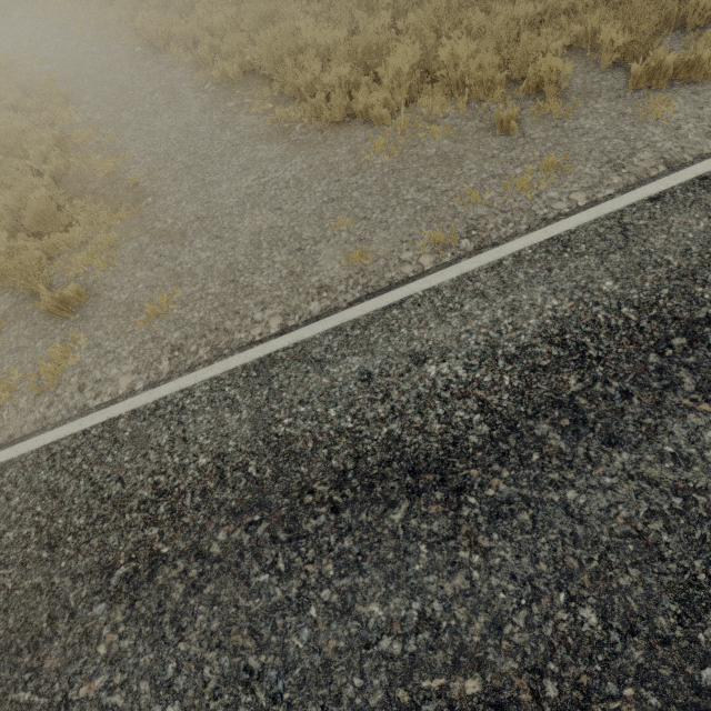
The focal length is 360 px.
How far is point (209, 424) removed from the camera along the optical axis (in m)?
3.65

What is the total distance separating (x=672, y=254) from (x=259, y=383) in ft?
14.2

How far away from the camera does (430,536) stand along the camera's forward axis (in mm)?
2725

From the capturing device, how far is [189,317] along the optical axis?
185 inches

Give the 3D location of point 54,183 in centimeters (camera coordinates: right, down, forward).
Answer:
(-645, -368, 762)

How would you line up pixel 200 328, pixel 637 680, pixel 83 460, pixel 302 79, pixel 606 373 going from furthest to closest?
pixel 302 79
pixel 200 328
pixel 83 460
pixel 606 373
pixel 637 680

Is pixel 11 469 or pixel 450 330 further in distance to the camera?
pixel 11 469

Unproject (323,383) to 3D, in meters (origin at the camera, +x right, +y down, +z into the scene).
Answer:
(-0.32, 0.29, 3.60)

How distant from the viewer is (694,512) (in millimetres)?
2463

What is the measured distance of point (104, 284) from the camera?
5375mm

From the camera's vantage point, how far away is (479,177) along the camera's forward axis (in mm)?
4836

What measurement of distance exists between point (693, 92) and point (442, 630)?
708cm

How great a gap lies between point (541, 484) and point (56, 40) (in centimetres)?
1982

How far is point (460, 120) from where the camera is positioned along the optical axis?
551cm

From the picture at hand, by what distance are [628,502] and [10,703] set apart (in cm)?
494

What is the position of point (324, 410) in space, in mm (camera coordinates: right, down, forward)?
(-296, 533, 3445)

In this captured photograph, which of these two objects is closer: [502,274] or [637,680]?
[637,680]

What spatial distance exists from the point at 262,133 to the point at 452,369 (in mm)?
6253

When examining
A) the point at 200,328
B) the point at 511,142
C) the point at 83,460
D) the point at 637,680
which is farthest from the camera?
the point at 511,142

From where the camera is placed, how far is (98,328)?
4957 mm

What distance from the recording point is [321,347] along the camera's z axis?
3.85 metres

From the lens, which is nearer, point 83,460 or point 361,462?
point 361,462

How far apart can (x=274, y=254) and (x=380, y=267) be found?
60.6 inches
